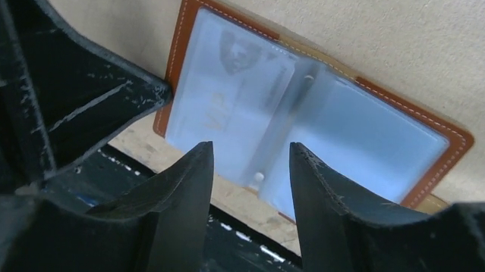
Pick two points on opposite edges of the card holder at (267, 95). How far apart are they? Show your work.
Real size ≈ 16.1 cm
Edges: (168, 61), (424, 198)
Size in pixels = √((424 - 168)² + (198 - 61)²) = 290 px
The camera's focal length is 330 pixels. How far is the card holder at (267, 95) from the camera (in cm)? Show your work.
Distance from the camera = focal length × real size / size in pixels = 330 × 16.1 / 290 = 18.3 cm
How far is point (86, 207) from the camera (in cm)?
29.3
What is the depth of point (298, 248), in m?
0.219
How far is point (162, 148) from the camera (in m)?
0.235
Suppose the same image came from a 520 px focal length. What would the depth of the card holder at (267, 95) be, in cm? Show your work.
Distance from the camera = focal length × real size / size in pixels = 520 × 16.1 / 290 = 28.9 cm
